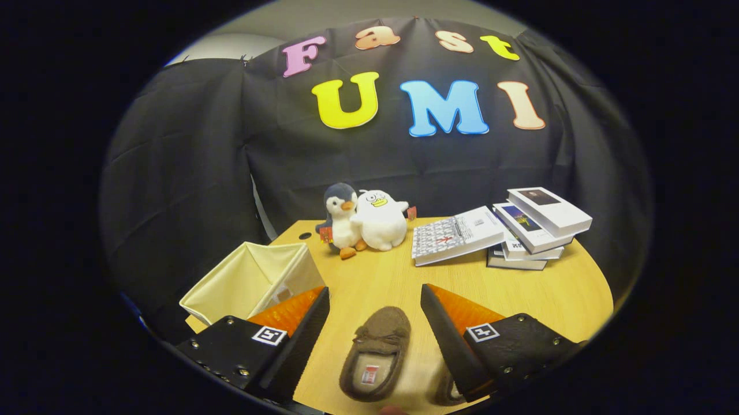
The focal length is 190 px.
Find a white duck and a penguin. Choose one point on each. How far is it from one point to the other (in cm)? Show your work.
White duck: pixel (378, 219), depth: about 53.6 cm
Penguin: pixel (340, 219), depth: about 54.8 cm
Difference in the image plane: about 10.9 cm
Depth difference = 54.8 - 53.6 = 1.2 cm
Distance = sqrt(difference in the image plane^2 + depth difference^2) = sqrt(10.9^2 + 1.2^2) = 11.0 cm
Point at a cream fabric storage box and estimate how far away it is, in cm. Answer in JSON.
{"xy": [254, 279], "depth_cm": 38.8}
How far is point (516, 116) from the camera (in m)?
0.541
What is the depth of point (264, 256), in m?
0.380
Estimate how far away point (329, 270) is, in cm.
51.4
